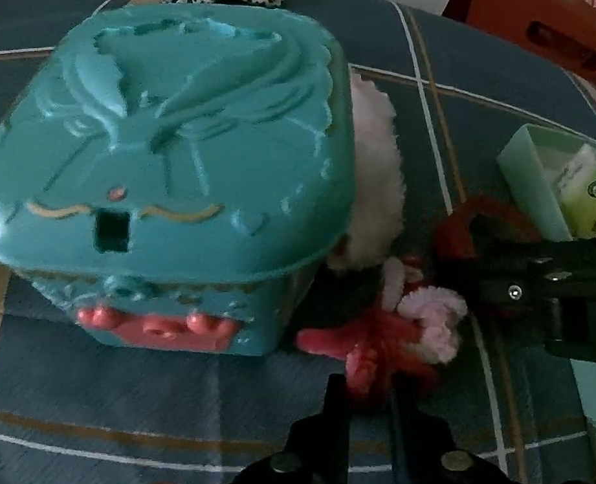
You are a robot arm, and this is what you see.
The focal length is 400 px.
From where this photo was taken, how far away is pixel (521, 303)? approximately 11.0 centimeters
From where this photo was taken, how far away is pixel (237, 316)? approximately 8.6 centimeters
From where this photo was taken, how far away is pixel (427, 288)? approximately 13.0 centimeters
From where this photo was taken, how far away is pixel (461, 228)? approximately 15.1 centimeters
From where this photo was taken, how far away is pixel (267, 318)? approximately 9.2 centimeters
